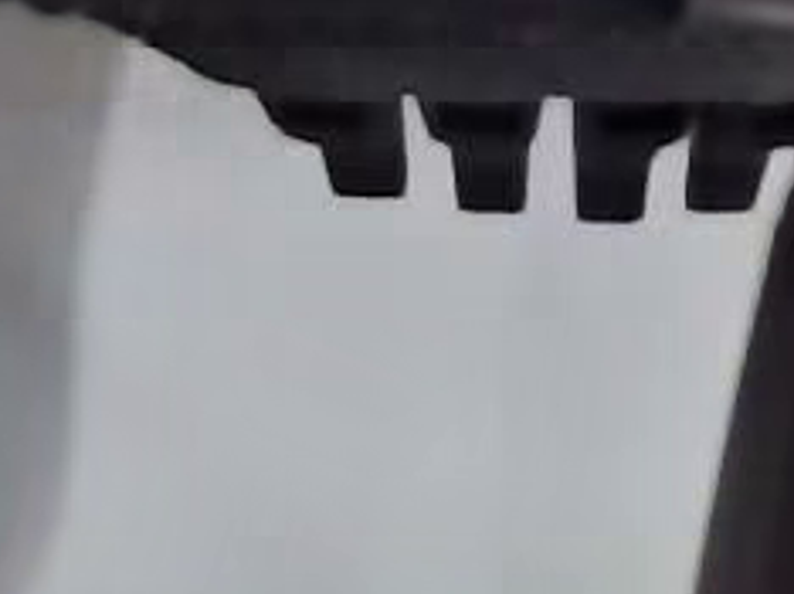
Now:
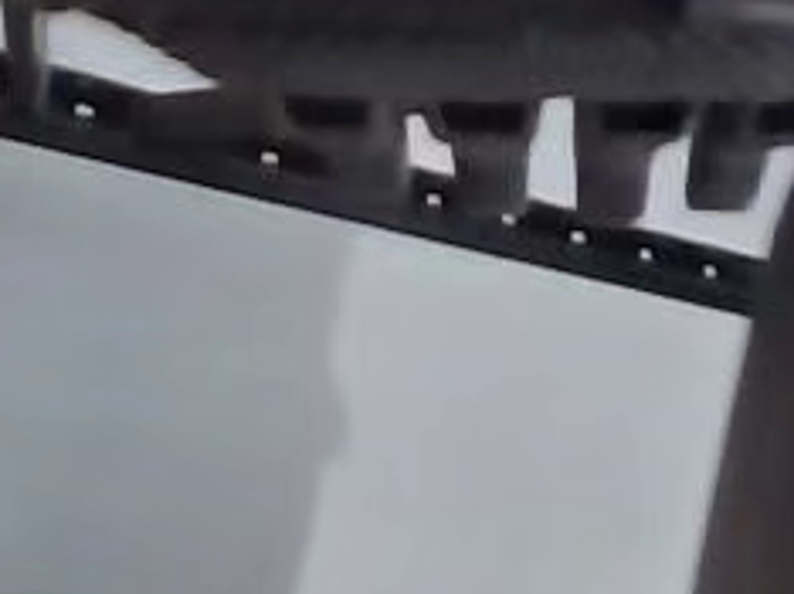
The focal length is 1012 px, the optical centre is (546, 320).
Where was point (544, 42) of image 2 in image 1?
on the gripper
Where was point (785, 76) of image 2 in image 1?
on the gripper
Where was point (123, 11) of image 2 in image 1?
on the gripper
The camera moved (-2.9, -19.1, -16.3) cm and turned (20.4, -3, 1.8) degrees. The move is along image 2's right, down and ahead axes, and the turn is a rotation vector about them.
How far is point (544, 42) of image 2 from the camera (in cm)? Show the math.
Match in image 1: it moves with the camera, so can't triangulate
Depth ≈ 6.6 cm
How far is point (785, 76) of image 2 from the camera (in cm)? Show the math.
Match in image 1: it moves with the camera, so can't triangulate
Depth ≈ 6.7 cm
